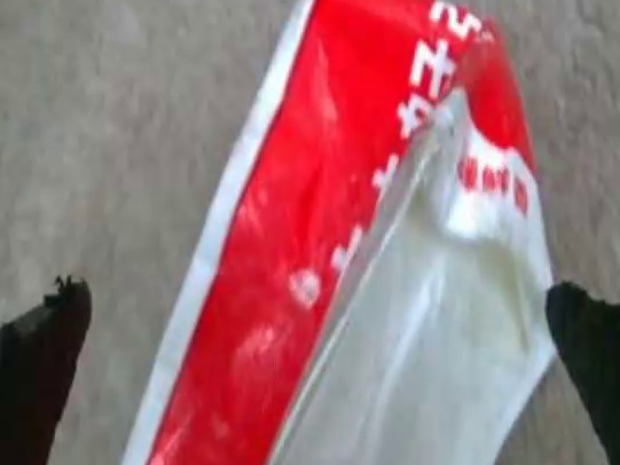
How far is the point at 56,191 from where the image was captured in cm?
19.4

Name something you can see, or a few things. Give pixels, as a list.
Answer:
- wrapper (263,349)

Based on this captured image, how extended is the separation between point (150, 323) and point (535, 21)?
0.464 feet

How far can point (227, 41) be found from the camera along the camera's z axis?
19.5 cm

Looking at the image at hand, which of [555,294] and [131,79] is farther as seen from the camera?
[131,79]

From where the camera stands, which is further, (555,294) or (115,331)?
(115,331)

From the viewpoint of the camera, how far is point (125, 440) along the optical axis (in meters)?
0.174

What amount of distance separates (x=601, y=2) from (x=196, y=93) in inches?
5.09

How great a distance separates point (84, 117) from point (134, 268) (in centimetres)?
4.7

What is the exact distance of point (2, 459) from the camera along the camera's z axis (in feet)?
0.264

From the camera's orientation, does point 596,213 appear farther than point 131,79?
No

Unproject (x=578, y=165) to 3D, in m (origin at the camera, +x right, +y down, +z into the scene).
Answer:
(0.079, -0.014, 0.172)

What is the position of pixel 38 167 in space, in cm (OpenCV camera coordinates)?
(-9.8, -1.7, 19.7)

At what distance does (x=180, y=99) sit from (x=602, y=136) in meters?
0.134

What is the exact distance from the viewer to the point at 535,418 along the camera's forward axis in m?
0.160

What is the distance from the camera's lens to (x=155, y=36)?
20.0cm

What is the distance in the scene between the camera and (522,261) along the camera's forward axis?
148 millimetres

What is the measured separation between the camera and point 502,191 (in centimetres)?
14.6
